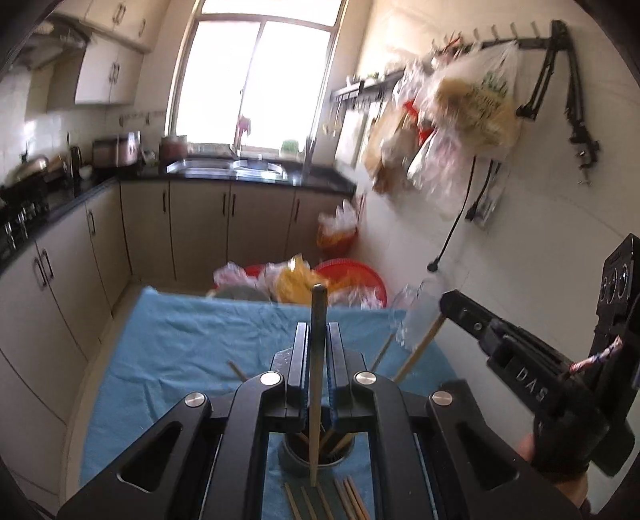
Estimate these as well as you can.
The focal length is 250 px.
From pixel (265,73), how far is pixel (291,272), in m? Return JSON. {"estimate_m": 1.614}
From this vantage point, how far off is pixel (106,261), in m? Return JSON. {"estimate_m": 1.020}
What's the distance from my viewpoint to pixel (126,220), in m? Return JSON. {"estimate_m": 1.171}
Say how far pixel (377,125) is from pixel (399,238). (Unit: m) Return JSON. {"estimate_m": 0.569}
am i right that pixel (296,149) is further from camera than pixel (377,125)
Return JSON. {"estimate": true}
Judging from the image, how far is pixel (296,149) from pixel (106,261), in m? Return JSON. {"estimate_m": 1.538}
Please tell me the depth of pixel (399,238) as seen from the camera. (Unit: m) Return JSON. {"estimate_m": 0.945}
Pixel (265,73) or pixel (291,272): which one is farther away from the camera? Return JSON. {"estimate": "pixel (265,73)"}
